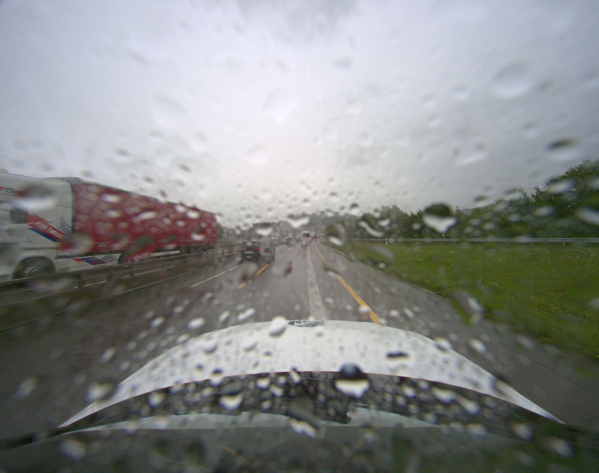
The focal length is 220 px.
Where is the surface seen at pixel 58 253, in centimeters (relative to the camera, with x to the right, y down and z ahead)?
(-914, 68, 836)

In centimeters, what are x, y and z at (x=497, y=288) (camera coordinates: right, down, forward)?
(544, 148, 630)

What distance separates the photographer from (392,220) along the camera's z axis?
1965 inches

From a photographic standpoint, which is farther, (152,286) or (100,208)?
(100,208)

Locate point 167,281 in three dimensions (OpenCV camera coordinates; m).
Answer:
(-5.06, 1.69, 8.34)

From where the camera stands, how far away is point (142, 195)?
12536 millimetres

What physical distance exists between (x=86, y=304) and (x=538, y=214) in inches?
1290

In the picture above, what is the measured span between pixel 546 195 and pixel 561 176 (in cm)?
217

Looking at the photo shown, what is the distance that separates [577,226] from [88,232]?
1363 inches

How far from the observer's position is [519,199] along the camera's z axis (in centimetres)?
2398

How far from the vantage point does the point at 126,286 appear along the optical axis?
649 centimetres

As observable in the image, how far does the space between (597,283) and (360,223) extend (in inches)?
2506

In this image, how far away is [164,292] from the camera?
8.07m

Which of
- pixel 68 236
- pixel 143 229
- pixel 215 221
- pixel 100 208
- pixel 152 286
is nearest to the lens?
pixel 152 286

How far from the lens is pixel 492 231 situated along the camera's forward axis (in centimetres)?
2656

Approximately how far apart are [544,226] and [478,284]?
76.5ft

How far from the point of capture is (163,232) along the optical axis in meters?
14.2

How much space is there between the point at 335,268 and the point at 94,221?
428 inches

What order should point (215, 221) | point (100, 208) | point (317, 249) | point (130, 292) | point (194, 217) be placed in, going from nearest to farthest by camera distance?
point (130, 292)
point (100, 208)
point (194, 217)
point (215, 221)
point (317, 249)

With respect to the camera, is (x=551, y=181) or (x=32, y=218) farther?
(x=551, y=181)

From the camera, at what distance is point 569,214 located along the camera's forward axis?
20.4 m

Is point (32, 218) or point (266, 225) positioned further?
point (266, 225)

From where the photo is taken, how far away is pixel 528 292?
5832 mm
